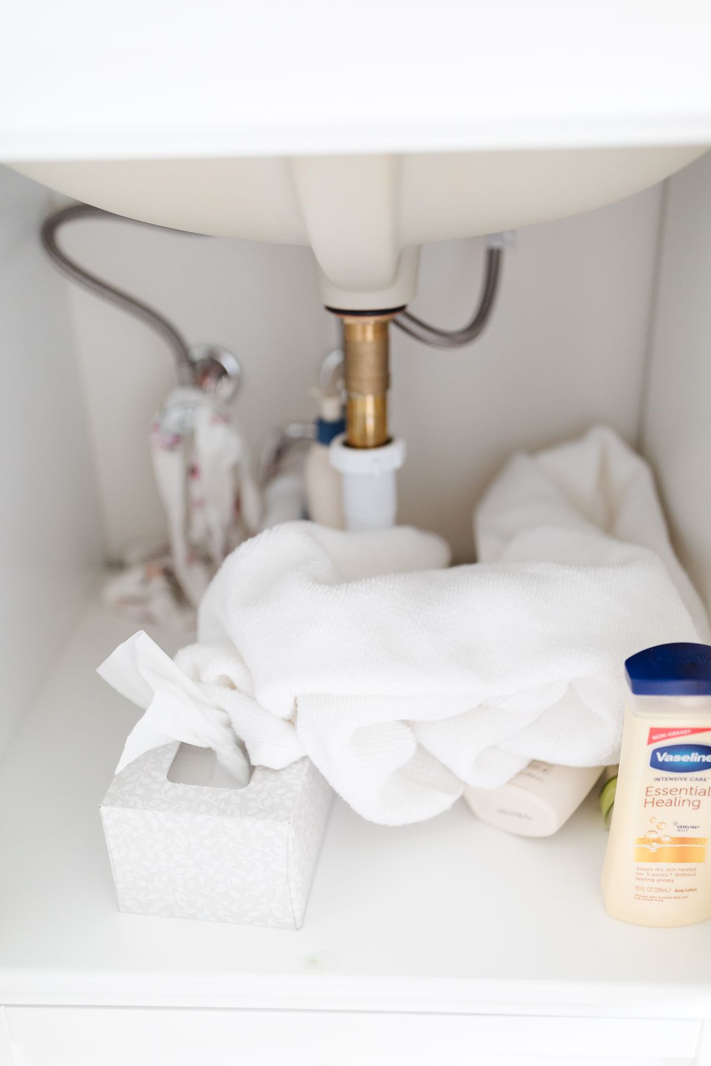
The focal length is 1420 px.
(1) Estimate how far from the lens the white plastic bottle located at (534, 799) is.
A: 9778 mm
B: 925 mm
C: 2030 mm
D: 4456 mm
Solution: B: 925 mm
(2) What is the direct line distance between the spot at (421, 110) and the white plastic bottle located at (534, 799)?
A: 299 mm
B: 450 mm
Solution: B: 450 mm
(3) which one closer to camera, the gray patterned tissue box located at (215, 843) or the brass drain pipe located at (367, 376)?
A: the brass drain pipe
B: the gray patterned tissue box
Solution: B: the gray patterned tissue box
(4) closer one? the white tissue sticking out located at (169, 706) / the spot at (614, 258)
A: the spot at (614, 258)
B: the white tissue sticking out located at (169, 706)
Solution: B: the white tissue sticking out located at (169, 706)
